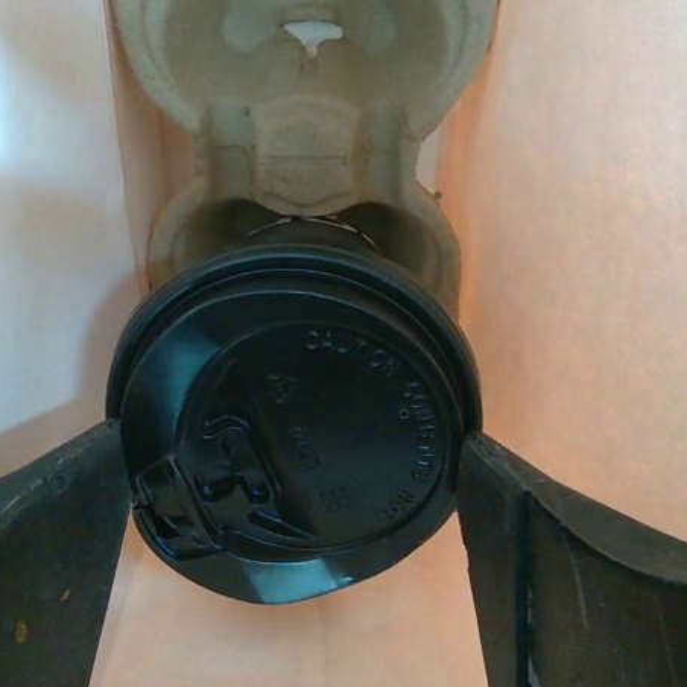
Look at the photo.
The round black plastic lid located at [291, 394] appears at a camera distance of 5.3 in.
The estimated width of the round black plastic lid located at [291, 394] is 3.0 in.
